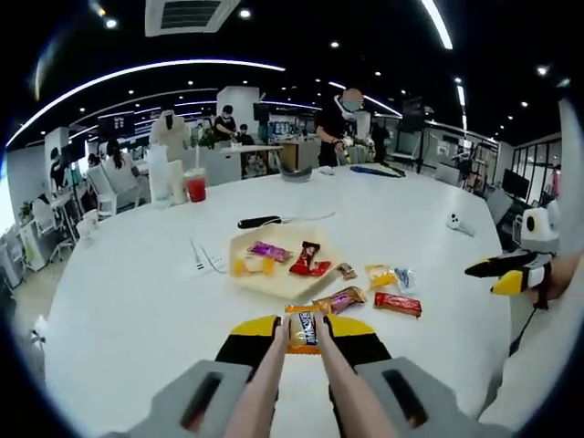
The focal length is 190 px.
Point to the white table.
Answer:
[119,300]

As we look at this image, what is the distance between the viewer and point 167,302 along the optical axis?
25.9cm

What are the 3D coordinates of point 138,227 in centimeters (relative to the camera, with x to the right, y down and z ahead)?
(-54.0, 0.5, 48.6)

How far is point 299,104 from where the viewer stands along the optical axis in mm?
5109

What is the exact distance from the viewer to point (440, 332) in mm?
210

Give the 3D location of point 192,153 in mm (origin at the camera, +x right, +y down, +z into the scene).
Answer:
(-831, -569, 1273)

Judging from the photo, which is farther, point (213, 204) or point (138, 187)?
point (138, 187)

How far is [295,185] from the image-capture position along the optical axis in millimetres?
890

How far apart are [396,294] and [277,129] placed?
586.1 cm

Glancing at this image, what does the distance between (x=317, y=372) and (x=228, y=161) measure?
9.050ft

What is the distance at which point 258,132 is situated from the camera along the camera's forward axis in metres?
3.506

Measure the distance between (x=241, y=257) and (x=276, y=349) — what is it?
295 millimetres

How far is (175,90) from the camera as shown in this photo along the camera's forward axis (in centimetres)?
355.4

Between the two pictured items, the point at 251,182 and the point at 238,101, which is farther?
the point at 238,101

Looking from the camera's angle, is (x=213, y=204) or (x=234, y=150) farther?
(x=234, y=150)

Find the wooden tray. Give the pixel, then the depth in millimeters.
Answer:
(274, 278), 330 millimeters

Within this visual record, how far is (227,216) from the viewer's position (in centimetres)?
57.1

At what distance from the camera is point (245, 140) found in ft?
12.269

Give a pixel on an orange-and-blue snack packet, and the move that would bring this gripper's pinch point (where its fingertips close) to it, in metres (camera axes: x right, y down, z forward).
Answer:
(304, 326), offset (0.006, 0.010, -0.018)

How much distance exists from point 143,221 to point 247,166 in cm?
385.3
